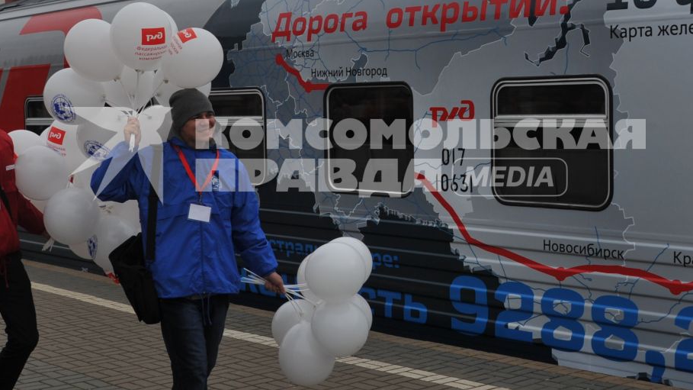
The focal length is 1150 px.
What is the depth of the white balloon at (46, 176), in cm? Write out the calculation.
Edges: (14, 170), (70, 170)
Actual size ~ 30.1 cm
Apparent size = 70 - 14 = 56 px
Distance from the camera = focal length * actual size / apparent size = 1150 * 30.1 / 56 = 618.1 cm
